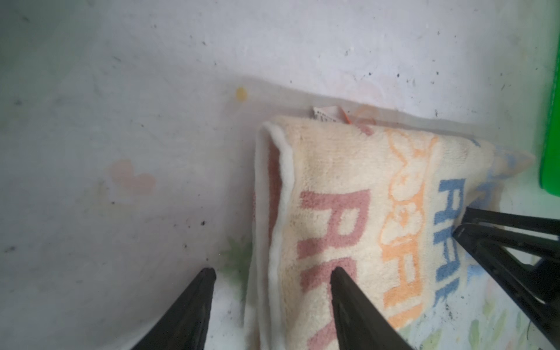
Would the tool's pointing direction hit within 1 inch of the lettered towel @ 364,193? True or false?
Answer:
false
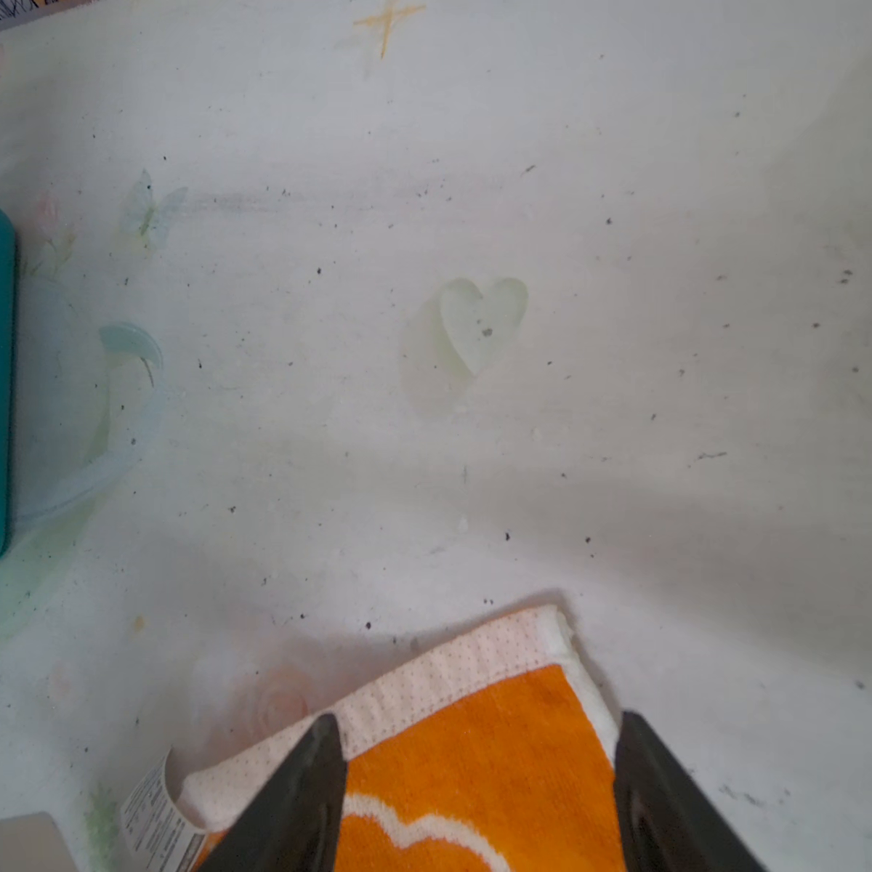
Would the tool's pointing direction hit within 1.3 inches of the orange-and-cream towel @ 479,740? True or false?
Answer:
false
